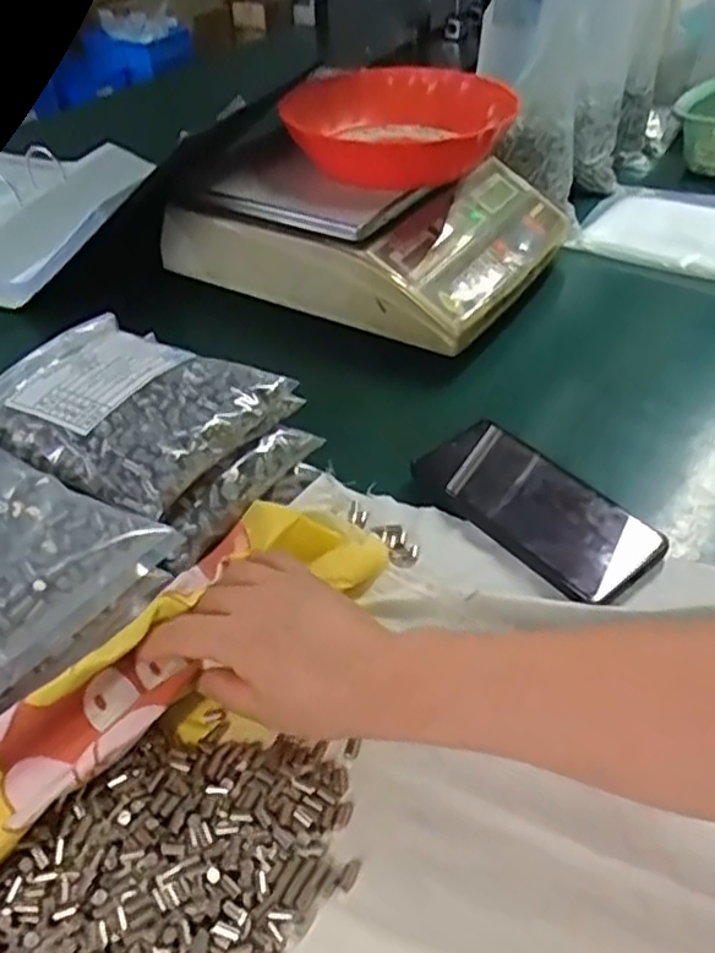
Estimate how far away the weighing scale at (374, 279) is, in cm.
75.6
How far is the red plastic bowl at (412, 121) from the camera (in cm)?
70.3
